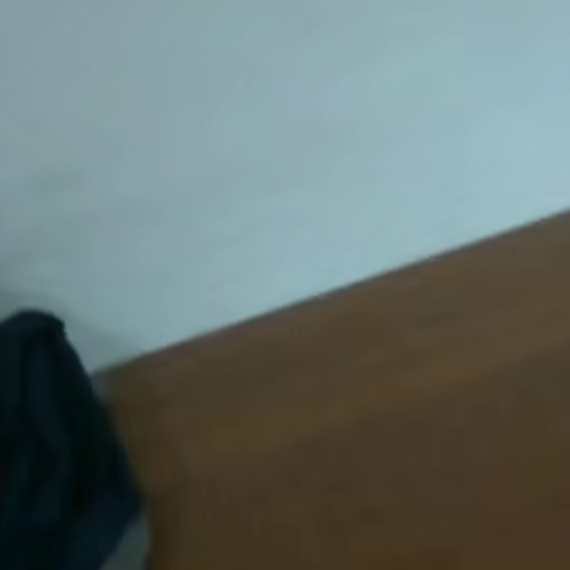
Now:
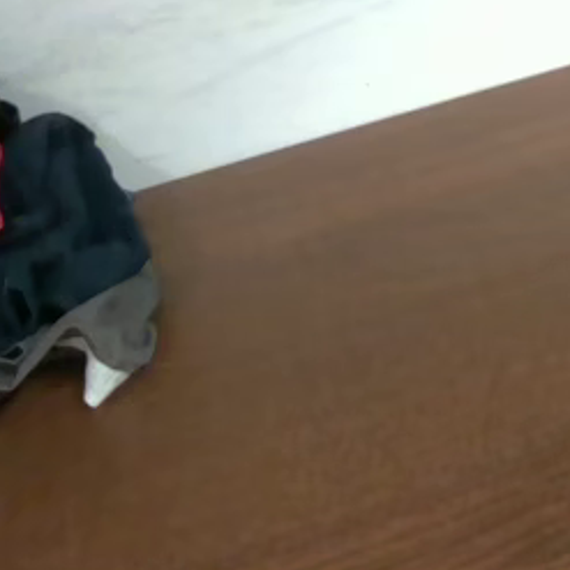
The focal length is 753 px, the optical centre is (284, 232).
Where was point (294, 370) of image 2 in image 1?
out of view
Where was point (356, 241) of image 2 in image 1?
[344, 462]
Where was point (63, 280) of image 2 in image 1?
[60, 566]
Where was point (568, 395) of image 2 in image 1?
out of view
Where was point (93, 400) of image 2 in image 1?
out of view
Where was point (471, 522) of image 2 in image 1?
out of view
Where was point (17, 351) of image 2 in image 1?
out of view
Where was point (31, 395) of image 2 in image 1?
out of view
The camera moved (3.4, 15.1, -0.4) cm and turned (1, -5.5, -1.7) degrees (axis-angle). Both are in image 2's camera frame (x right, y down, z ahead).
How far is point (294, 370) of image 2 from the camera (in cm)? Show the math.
In image 1: out of view, so can't triangulate
Depth by eye ≈ 38.3 cm
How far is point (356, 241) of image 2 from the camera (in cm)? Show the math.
In image 1: (344, 462)
Lens distortion: small
With the camera's turn undone = (344, 462) rotated by (-1, 5.5, 1.7) degrees = (411, 482)
Disparity in y = 482 - 241 = 241 px
Pixels from centre = 482 - 232 = 250 px
Depth = (focal length × move down - pixels from centre × move ahead) / disparity = (753 × 15.1 - 250 × (-0.4)) / 241 = (11370.3 - (-100)) / 241 = 11470.3 / 241 = 47.6 cm
